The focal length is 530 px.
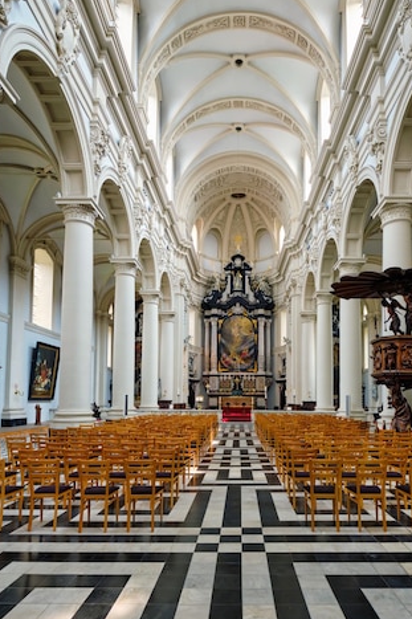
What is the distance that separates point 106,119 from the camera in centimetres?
1631

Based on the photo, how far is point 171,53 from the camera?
73.1 feet

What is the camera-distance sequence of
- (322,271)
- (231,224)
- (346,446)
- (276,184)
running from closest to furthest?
(346,446)
(322,271)
(276,184)
(231,224)

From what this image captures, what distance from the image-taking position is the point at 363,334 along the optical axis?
37.4 metres

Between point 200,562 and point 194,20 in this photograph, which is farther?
point 194,20

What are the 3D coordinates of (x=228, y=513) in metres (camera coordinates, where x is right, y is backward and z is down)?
(0.30, -6.89, 2.66)

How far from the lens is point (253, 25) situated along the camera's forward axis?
22238 millimetres

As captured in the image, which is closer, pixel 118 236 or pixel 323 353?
pixel 118 236

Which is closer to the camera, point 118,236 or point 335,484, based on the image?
point 335,484

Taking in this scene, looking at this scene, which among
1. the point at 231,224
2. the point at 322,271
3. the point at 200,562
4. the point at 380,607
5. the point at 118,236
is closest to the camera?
the point at 380,607

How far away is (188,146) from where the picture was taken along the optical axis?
3340 cm

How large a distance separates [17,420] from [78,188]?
11.3 m

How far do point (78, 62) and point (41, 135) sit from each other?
2.41m

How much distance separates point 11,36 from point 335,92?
14.0 meters

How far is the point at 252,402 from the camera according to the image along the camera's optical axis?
3782 centimetres

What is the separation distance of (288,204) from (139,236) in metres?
18.6

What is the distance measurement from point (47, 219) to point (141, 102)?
581 centimetres

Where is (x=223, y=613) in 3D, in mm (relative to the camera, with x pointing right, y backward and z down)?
(125, -3811, 2199)

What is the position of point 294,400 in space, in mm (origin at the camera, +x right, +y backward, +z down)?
(5561, -33101, 5720)

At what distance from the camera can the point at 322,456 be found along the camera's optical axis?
30.4 feet

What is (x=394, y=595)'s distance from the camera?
4.06m

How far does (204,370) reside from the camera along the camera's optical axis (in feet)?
139

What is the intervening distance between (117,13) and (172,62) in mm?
5234
